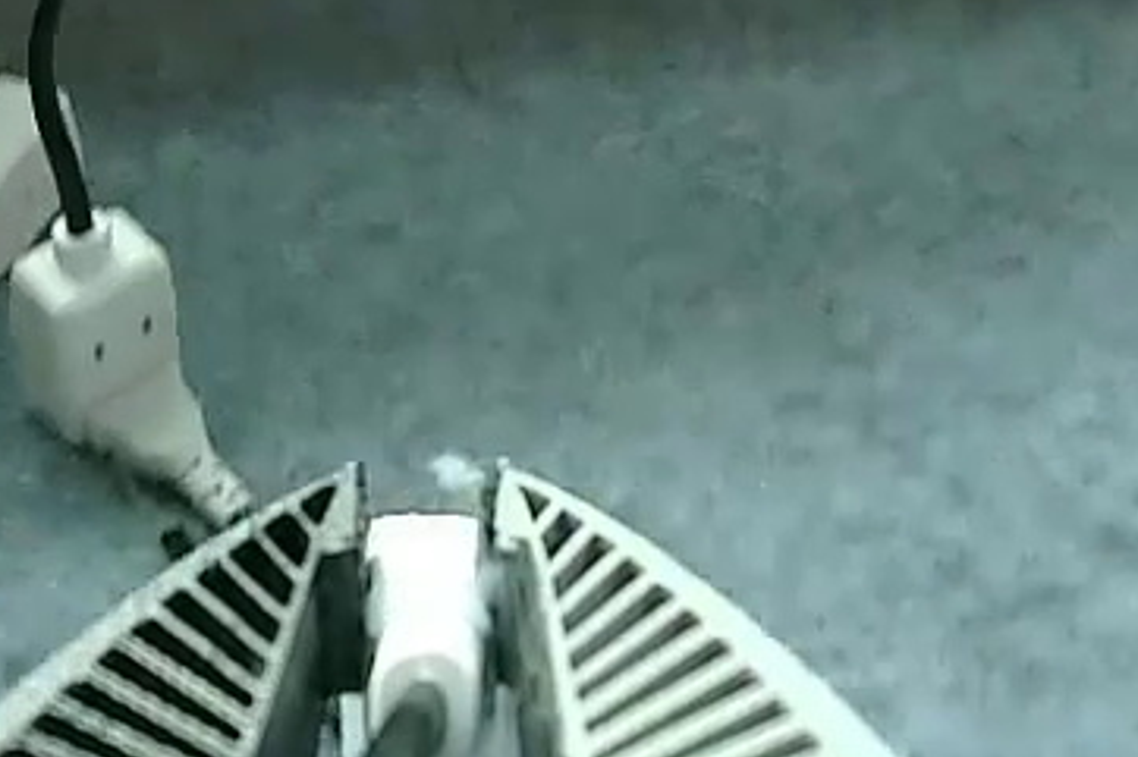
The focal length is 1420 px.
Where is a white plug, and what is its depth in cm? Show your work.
Location: (92, 293)
Endpoints: (61, 220), (149, 475)
Apparent span = √((149 − 61)² + (475 − 220)²) = 270 px
True span ≈ 6.0 cm
Distance from the camera = focal length × true span / apparent span = 1420 × 6.0 / 270 = 31.6 cm
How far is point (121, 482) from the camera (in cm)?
32.1
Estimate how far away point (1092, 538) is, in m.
0.317
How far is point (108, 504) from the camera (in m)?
0.317
